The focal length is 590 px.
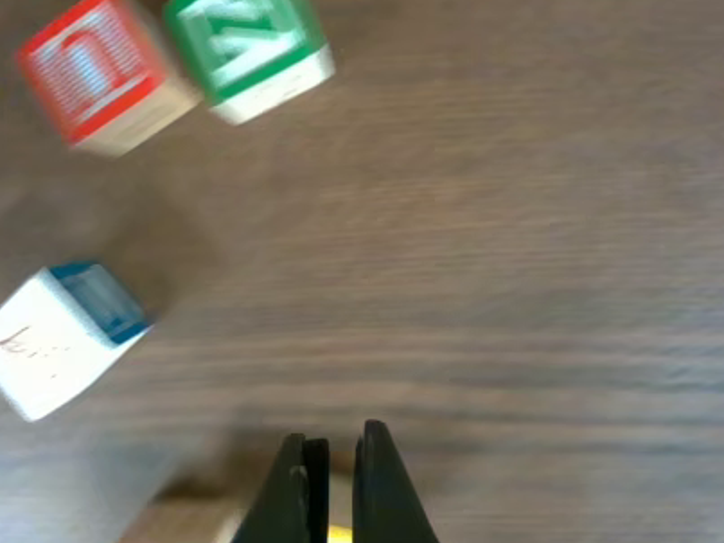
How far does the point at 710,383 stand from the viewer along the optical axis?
0.587 feet

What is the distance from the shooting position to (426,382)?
182 millimetres

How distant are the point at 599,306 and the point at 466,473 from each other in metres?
0.07

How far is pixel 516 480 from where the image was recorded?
0.606 feet

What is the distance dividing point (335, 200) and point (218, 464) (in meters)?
0.09

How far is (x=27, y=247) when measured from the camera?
0.18 metres

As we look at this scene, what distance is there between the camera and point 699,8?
0.549 ft

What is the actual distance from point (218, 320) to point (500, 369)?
0.09m

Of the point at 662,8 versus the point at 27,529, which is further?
the point at 27,529

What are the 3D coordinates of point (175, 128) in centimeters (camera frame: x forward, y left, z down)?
(17.7, 5.8, -4.4)

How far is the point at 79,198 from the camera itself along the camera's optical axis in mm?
180

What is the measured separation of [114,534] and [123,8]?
6.53 inches

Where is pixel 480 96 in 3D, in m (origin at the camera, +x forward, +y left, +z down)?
(0.172, -0.034, -0.051)

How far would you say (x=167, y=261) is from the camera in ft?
0.59

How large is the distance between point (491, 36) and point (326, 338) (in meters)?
0.10

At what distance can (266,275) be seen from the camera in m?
0.18

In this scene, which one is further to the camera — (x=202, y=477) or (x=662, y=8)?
(x=202, y=477)

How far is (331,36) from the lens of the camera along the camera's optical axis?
171 millimetres

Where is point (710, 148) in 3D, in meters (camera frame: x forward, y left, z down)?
(0.172, -0.099, -0.035)

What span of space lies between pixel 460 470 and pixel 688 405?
70 millimetres
